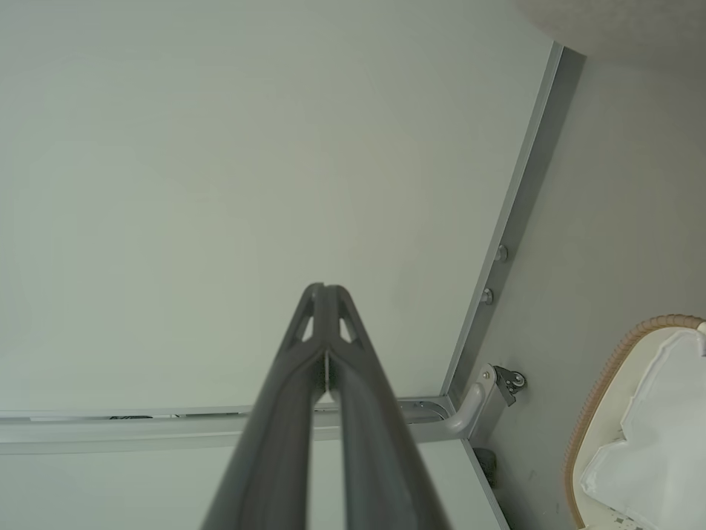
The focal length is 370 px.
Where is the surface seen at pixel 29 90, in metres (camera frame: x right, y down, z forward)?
(-0.453, -0.247, 0.452)

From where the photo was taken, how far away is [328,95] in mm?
555

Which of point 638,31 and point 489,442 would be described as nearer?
point 638,31

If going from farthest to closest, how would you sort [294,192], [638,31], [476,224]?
[476,224] → [294,192] → [638,31]

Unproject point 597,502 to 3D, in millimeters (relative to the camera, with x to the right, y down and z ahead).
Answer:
(285, 277, 442)

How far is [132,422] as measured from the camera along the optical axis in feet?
2.461

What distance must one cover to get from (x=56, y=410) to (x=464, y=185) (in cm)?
99.0

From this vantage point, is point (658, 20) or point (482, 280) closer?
point (658, 20)

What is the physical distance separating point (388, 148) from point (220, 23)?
0.309 meters

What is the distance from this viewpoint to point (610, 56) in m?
0.282

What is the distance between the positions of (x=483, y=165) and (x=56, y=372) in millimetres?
935

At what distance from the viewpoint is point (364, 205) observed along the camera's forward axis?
0.659 metres

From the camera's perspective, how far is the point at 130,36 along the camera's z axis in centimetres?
45.6

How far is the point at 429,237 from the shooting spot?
71.6 cm

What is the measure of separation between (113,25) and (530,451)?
1.006 m

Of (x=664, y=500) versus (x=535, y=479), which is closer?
(x=664, y=500)

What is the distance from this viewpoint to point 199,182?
576mm

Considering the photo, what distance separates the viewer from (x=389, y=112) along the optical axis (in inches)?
23.03

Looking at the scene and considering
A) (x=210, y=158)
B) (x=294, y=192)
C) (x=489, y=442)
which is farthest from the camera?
(x=489, y=442)

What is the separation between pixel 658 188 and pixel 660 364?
0.250m

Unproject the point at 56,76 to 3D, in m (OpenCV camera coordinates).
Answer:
(-0.411, -0.263, 0.454)

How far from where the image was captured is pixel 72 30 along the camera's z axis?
1.422ft

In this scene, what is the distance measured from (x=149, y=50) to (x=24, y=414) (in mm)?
829
